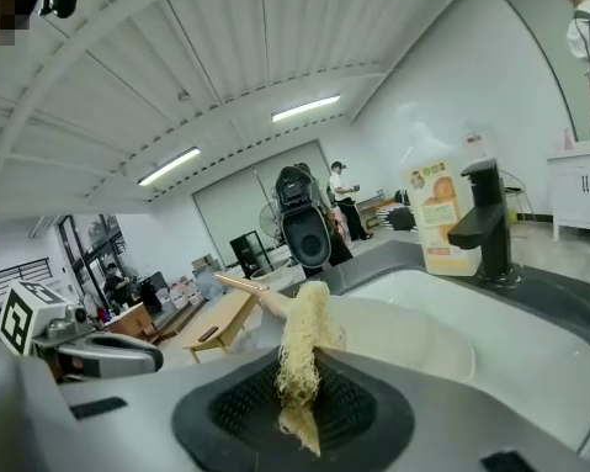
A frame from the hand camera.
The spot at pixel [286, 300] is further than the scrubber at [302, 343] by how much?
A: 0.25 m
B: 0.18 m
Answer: A: 0.25 m
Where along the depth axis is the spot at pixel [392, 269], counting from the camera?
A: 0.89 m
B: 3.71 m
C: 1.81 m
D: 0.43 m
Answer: D: 0.43 m
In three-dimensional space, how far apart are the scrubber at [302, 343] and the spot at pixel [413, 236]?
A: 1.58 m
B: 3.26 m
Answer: B: 3.26 m
